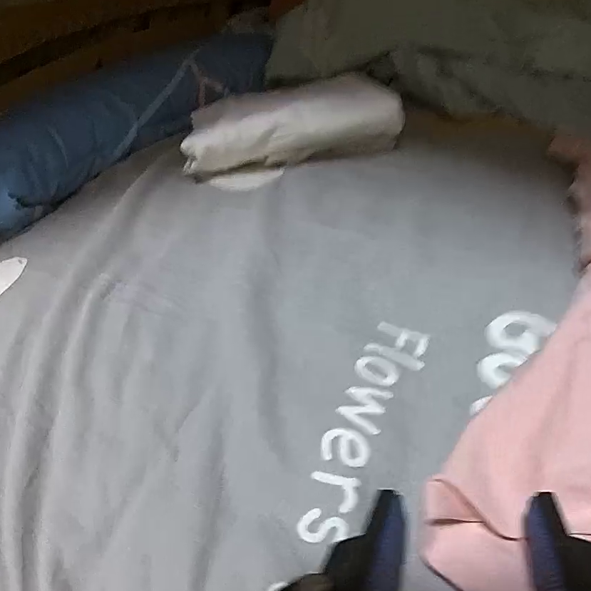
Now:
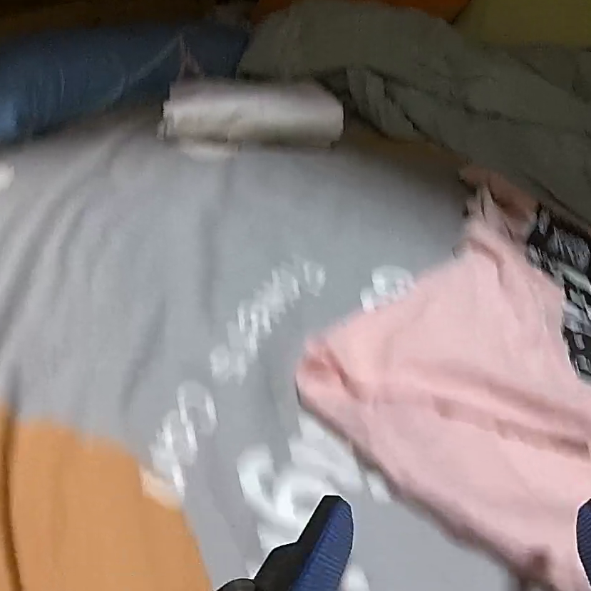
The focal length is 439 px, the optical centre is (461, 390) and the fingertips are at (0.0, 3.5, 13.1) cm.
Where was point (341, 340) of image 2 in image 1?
[472, 460]
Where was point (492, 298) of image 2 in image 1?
out of view
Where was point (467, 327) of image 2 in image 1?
out of view
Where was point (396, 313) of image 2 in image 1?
[532, 395]
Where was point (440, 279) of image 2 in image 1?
[575, 324]
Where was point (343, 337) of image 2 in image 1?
[473, 455]
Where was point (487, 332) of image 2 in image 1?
out of view
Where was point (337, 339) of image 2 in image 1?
[466, 461]
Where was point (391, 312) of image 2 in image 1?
[526, 394]
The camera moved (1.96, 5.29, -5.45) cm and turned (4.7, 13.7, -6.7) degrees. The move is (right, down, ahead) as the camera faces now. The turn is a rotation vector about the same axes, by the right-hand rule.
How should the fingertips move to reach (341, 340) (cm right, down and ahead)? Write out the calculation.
In image 1: (472, 460)
Lens distortion: small
Corrected for the turn = (472, 460) rotated by (-4.7, -13.7, 6.7) degrees = (354, 494)
Disparity in y = 494 - 340 = 154 px
Pixels from centre = 494 - 390 = 104 px
Depth = (focal length · move down - pixels from centre · move ahead) / disparity = (439 · 5.29 - 104 · (-5.45)) / 154 = (2322.31 - (-566.8)) / 154 = 2889.11 / 154 = 18.8 cm
Right of the camera ≈ -5.3 cm
Down from the camera ≈ -2.2 cm
From the fingertips = (right, down, depth) - fingertips = (-5.3, -2.2, 18.8) - (0.0, 3.5, 13.1) = (-5.3, -5.7, 5.7) cm
Would closing now pinch that exact spot? no
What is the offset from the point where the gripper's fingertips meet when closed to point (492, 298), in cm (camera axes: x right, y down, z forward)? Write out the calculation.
In image 1: out of view, so can't triangulate
Depth by eye ≈ 26.8 cm
Right of the camera = (x - centre x) · depth / focal length = (492 - 461) · 26.8 / 439 = 1.9 cm
Down from the camera = (y - centre y) · depth / focal length = (298 - 390) · 26.8 / 439 = -5.6 cm
From the fingertips = (right, down, depth) - fingertips = (1.9, -5.6, 26.8) - (0.0, 3.5, 13.1) = (1.9, -9.1, 13.7) cm
Would closing now pinch that exact spot? no
